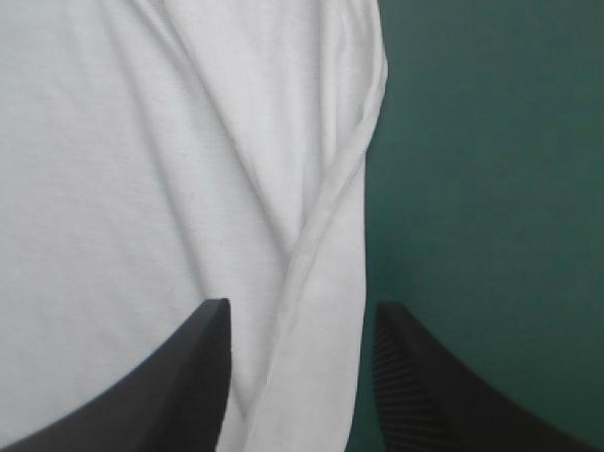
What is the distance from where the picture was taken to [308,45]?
0.306 m

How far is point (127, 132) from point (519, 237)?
0.819 ft

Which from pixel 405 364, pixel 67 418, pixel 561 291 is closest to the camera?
pixel 67 418

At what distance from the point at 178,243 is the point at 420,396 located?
0.253 meters

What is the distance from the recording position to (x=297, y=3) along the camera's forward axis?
1.004 ft

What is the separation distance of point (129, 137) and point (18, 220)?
89mm

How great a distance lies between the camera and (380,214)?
30.6cm

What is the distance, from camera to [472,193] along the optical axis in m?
0.301

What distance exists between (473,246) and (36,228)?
0.898 feet

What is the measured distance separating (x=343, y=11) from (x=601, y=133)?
16.7 centimetres

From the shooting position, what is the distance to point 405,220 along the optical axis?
30.5cm

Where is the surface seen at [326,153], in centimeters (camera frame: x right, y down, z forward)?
(1.5, -4.4, 30.4)

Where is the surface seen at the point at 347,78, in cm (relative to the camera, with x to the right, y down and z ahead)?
(2.8, -9.1, 30.5)

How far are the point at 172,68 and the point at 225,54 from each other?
0.118 ft

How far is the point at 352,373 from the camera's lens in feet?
1.001

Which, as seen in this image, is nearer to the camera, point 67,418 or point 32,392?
point 67,418

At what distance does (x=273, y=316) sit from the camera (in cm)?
30.6

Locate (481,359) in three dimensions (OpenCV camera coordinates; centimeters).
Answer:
(10.6, 7.8, 30.2)

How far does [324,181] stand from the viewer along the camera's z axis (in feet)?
0.990

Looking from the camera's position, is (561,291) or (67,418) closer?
(67,418)

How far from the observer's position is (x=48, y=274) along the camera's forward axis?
323 millimetres

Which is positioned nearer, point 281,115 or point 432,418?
point 432,418

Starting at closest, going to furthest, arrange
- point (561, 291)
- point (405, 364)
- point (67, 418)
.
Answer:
point (67, 418)
point (405, 364)
point (561, 291)
